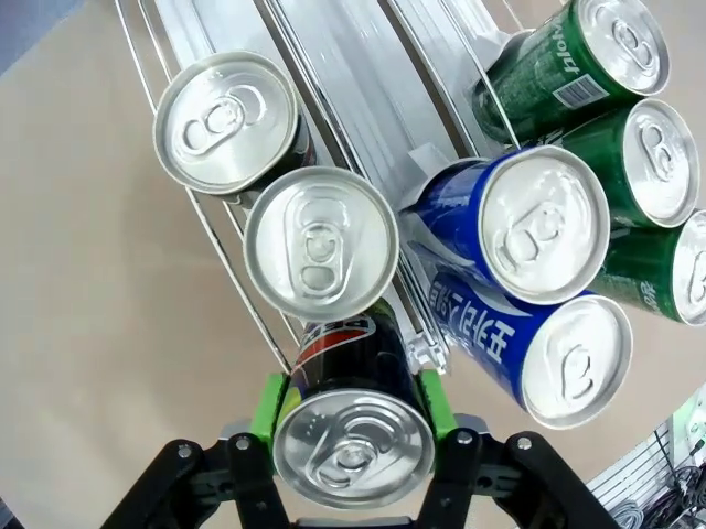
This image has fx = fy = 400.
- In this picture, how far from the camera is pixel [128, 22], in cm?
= 22.5
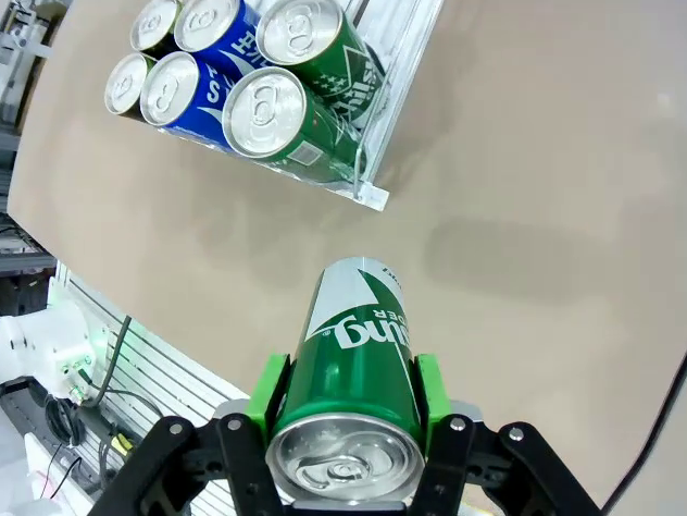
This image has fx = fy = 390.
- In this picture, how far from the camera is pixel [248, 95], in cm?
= 20.3
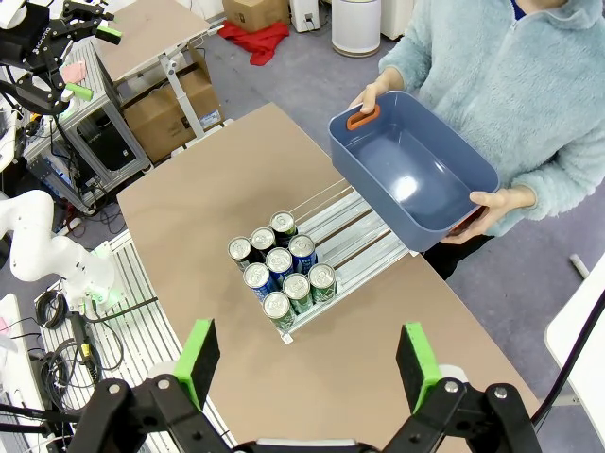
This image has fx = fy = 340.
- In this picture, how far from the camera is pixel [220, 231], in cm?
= 87.4
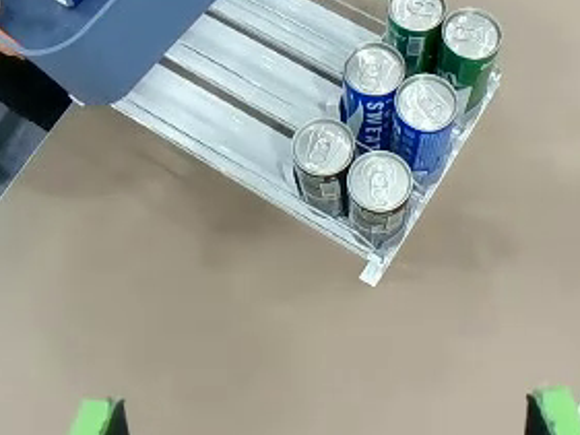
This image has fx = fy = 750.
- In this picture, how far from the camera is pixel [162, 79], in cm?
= 76.5
